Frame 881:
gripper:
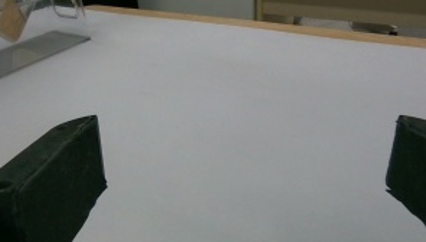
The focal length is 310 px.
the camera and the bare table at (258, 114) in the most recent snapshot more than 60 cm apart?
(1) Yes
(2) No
(2) No

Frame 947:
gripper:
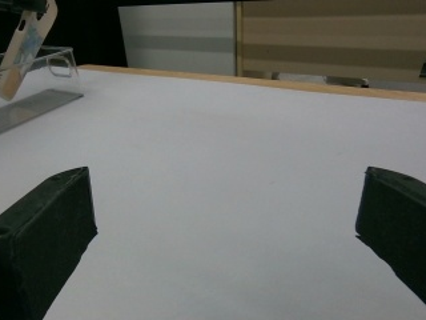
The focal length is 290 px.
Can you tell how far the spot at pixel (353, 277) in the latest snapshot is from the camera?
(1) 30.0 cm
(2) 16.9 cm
(2) 16.9 cm

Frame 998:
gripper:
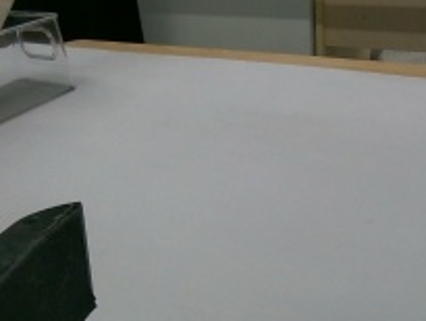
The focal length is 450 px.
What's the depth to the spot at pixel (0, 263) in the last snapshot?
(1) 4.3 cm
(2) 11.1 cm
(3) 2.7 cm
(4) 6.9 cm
(4) 6.9 cm

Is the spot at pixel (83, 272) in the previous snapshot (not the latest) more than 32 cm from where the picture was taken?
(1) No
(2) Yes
(1) No

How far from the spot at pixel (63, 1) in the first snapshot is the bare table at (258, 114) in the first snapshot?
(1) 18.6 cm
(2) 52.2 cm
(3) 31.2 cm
(3) 31.2 cm

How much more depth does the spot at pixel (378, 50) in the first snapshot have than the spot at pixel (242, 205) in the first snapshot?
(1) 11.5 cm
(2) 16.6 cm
(2) 16.6 cm

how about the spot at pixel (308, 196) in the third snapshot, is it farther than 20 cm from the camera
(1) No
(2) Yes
(2) Yes

